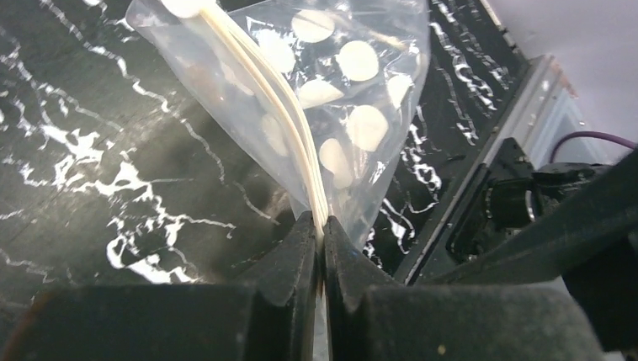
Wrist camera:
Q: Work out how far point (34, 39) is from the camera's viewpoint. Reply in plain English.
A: I'd estimate 24.6 centimetres.
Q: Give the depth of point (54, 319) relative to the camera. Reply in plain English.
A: Looks like 3.2 centimetres.
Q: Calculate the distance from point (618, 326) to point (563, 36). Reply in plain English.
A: About 51.6 centimetres.
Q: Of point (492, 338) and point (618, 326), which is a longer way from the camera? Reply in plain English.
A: That would be point (618, 326).
